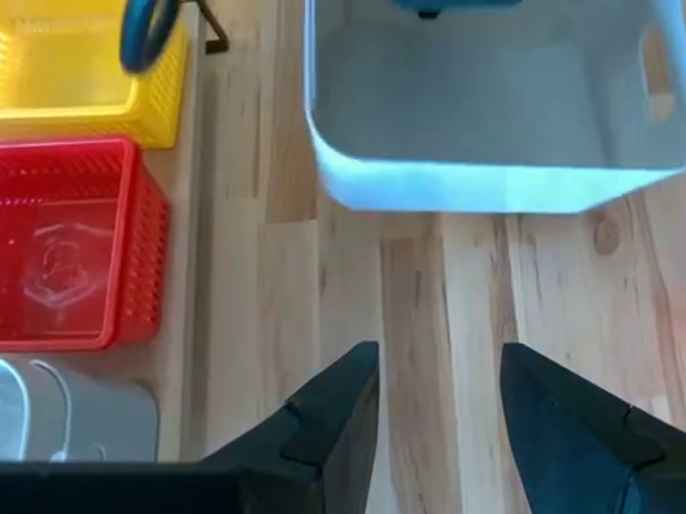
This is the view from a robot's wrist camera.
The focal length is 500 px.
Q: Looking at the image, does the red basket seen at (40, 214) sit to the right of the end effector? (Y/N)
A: N
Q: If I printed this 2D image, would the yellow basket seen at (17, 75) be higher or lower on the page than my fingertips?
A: higher
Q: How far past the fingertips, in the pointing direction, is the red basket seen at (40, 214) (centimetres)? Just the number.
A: 23.2
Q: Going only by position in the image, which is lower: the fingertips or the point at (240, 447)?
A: the point at (240, 447)
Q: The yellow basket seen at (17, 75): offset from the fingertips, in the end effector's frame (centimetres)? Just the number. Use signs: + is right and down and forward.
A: [-29.2, -7.3, 28.8]
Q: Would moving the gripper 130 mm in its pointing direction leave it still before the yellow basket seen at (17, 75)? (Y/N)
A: Y
